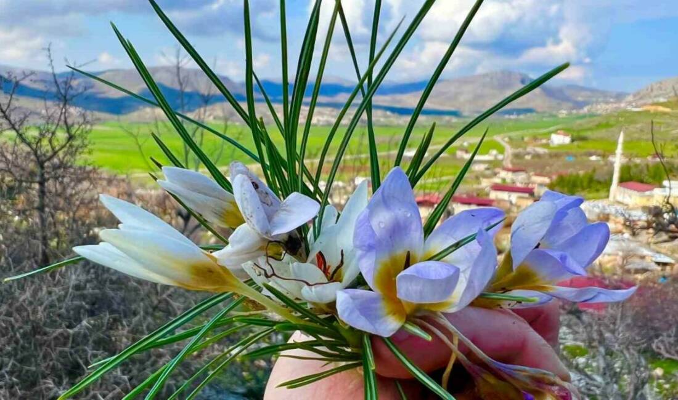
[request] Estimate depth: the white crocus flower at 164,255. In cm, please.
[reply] About 28.2cm
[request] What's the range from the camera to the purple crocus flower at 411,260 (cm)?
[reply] About 30.1cm
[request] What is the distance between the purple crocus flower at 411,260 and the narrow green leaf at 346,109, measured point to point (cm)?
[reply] About 6.7cm
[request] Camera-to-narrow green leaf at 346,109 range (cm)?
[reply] About 33.5cm
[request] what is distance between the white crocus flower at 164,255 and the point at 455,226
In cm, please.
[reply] About 9.6cm
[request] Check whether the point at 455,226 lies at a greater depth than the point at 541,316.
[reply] No
